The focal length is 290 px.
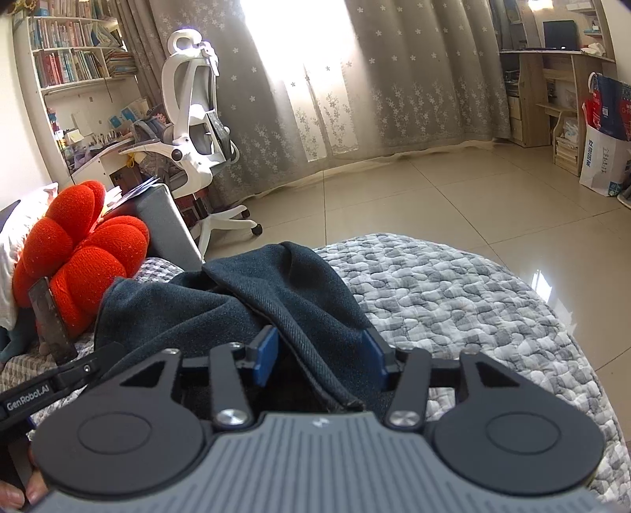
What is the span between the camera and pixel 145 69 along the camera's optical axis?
4.806ft

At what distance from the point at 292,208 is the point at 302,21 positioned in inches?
47.35

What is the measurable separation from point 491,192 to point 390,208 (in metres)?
0.517

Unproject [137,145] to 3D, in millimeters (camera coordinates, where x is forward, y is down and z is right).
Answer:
(995, -495, -768)

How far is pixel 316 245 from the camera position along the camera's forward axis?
125.4 centimetres

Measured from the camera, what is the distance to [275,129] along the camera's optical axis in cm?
174.5

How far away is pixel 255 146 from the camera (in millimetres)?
1804

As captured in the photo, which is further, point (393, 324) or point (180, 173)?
point (180, 173)

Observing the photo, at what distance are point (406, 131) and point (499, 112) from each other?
2.402ft

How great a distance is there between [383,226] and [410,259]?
35.78 inches

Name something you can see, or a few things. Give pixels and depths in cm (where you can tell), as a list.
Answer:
- white mesh-backed office chair (193, 130)
- red knitted knot-shaped cushion (83, 248): 46.5 cm
- beige tiled floor (454, 189): 133.4 cm
- quilt (454, 300): 27.8 cm

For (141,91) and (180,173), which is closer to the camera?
(180,173)

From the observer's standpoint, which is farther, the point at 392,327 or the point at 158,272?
the point at 158,272

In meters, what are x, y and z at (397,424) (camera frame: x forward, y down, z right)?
(0.055, 0.035, 0.017)

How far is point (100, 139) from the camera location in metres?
1.330

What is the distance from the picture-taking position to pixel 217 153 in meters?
1.240

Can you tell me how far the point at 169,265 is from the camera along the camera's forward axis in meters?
0.671

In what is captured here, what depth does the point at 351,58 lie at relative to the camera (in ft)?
4.822
